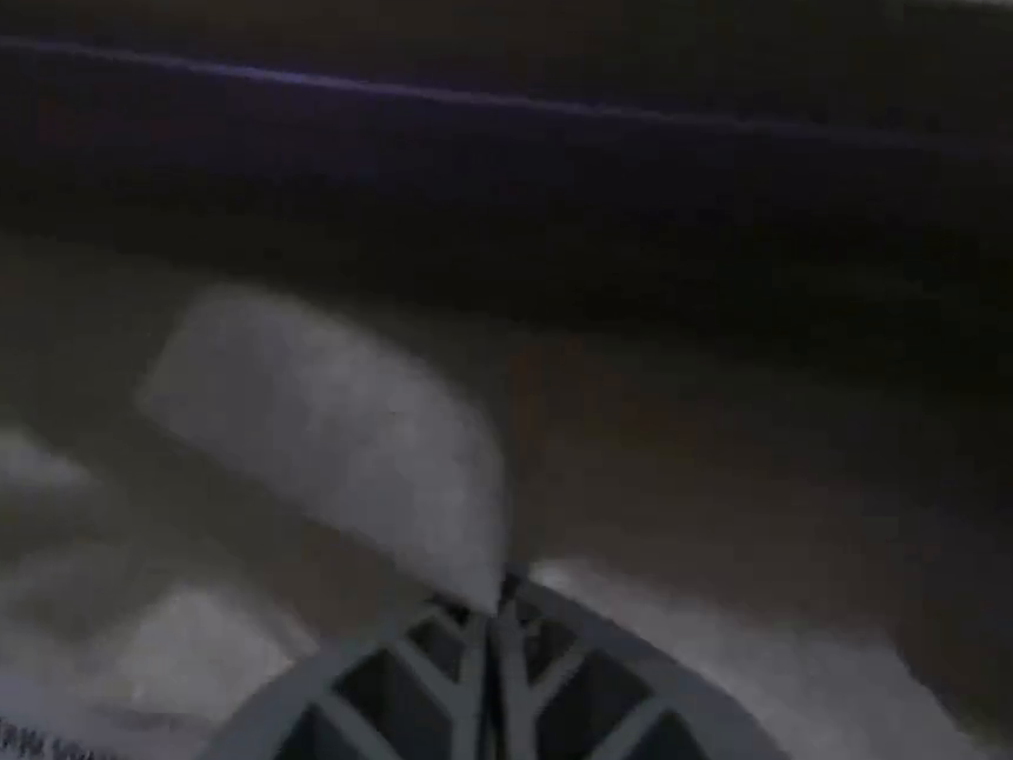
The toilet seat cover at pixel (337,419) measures 0.9 inches across.
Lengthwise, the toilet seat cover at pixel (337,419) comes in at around 1.7 inches.
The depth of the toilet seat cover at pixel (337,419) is 5.0 inches.
